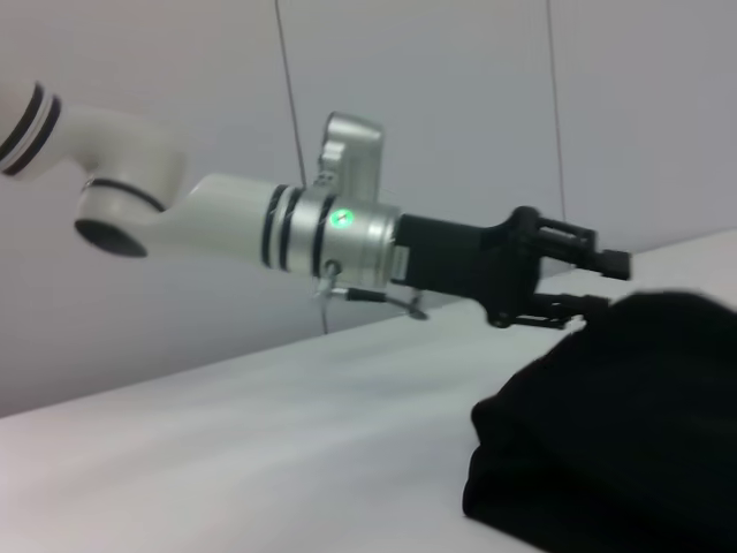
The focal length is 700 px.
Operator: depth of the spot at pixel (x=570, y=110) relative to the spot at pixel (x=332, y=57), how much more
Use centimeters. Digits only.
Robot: 16.6
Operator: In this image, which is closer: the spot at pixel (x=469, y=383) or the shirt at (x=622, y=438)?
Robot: shirt at (x=622, y=438)
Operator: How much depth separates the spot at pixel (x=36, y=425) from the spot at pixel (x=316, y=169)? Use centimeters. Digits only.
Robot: 23.6
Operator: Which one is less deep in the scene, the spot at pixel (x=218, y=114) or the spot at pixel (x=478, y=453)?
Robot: spot at pixel (x=478, y=453)
